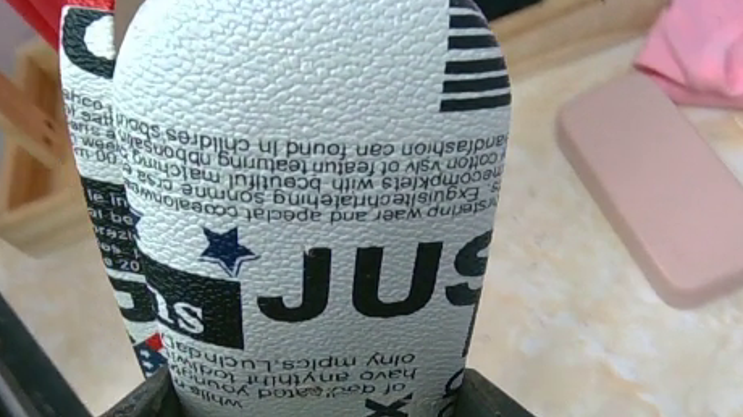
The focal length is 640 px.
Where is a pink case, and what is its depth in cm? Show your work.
Location: (663, 207)
Endpoints: (612, 224), (716, 154)
Span in the image = √((716 - 612)² + (224 - 154)²) = 125 px
Physical span ≈ 7.3 cm
Depth = focal length × physical span / span in the image = 640 × 7.3 / 125 = 37.4 cm
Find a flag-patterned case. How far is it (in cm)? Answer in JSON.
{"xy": [296, 222], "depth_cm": 9.4}
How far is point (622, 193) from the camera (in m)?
0.396
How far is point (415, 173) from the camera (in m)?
0.091
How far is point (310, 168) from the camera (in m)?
0.089
